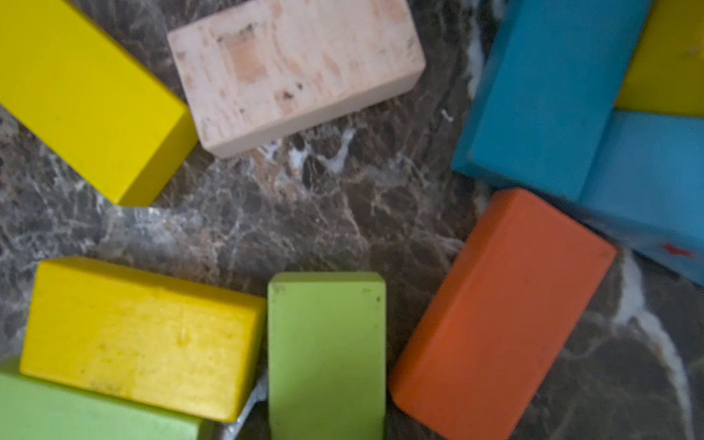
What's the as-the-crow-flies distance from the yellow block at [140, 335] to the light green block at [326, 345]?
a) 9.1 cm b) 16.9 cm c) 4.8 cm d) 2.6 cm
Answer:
c
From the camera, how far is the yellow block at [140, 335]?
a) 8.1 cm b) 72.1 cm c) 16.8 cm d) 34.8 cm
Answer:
a
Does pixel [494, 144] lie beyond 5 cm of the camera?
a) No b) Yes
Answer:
b
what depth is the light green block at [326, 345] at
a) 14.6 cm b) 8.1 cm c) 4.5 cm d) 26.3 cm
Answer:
b
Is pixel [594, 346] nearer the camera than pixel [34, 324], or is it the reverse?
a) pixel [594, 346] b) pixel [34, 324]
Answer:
b
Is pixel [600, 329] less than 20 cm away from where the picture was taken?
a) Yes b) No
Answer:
a
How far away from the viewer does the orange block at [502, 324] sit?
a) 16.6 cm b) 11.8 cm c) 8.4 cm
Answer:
c
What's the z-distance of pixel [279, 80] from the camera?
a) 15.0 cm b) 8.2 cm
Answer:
b
